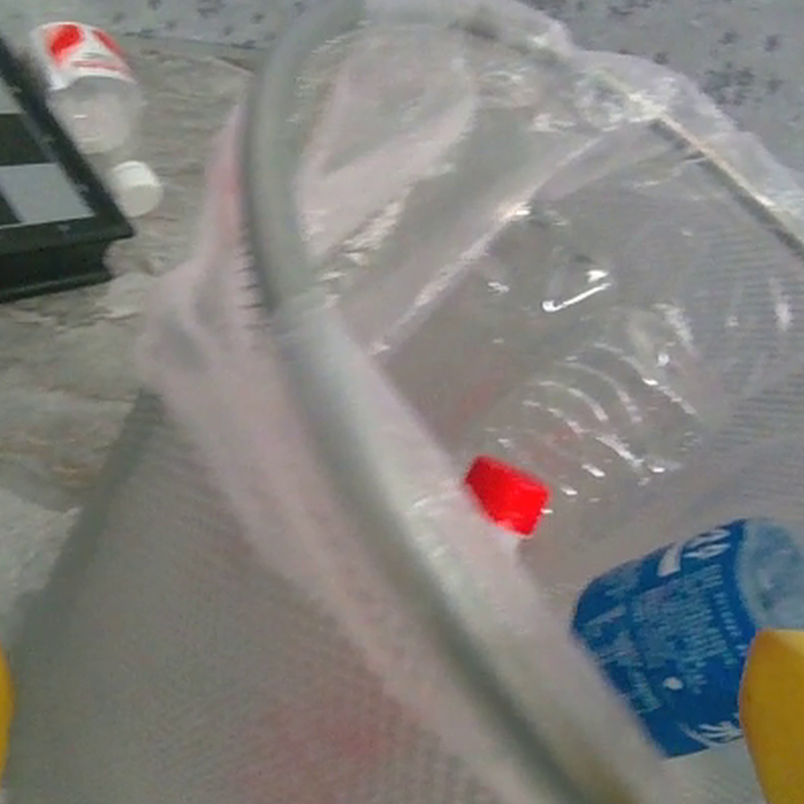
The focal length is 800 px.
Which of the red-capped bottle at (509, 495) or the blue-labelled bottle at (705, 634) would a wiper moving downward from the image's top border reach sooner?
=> the red-capped bottle
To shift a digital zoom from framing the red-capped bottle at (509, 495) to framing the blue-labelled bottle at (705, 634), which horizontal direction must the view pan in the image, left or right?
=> right
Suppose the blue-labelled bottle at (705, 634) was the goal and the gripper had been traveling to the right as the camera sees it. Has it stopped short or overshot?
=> stopped short
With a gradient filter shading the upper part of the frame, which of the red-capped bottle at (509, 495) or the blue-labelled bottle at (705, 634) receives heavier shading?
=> the red-capped bottle
